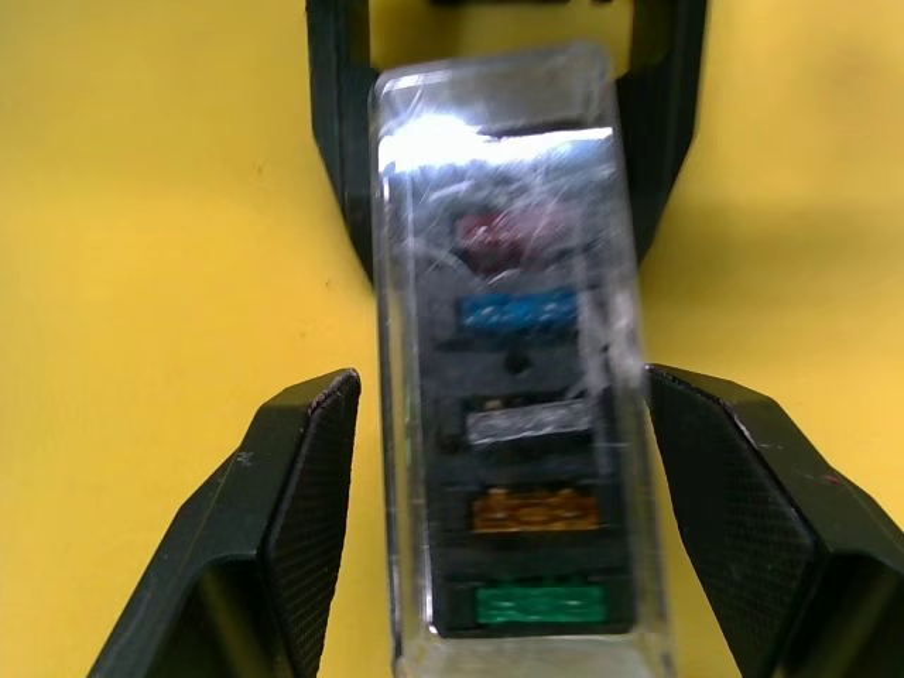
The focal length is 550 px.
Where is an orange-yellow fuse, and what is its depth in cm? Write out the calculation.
Position in the image: (500, 512)
Edge pixels: (473, 510), (598, 510)
Span in pixels = 598 − 473 = 125 px
Actual span ≈ 2.0 cm
Depth = focal length × actual span / span in pixels = 550 × 2.0 / 125 = 8.8 cm
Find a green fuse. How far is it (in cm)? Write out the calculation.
Position in the image: (500, 603)
Edge pixels: (478, 604), (603, 603)
Span in pixels = √((603 − 478)² + (604 − 603)²) = 125 px
Actual span ≈ 2.0 cm
Depth = focal length × actual span / span in pixels = 550 × 2.0 / 125 = 8.8 cm
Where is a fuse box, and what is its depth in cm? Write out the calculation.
Position in the image: (526, 547)
Edge pixels: (381, 374), (640, 359)
Span in pixels = √((640 − 381)² + (374 − 359)²) = 259 px
Actual span ≈ 4.4 cm
Depth = focal length × actual span / span in pixels = 550 × 4.4 / 259 = 9.3 cm
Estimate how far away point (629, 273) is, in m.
0.10
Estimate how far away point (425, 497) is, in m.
0.09
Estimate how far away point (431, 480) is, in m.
0.09
